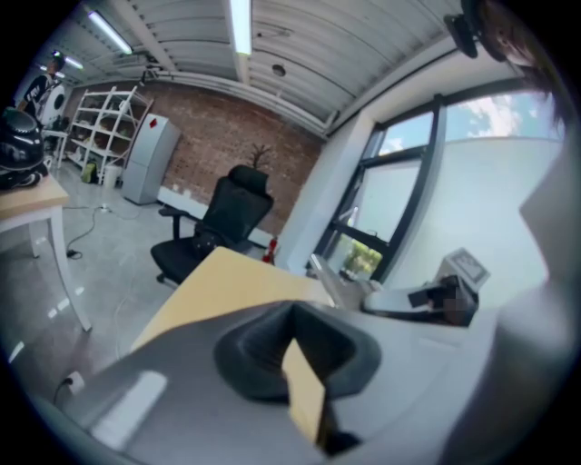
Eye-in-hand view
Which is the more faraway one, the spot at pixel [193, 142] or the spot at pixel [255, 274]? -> spot at pixel [193, 142]
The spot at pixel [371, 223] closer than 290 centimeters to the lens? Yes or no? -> Yes.
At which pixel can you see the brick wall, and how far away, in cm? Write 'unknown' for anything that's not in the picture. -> [227, 127], 210 centimeters
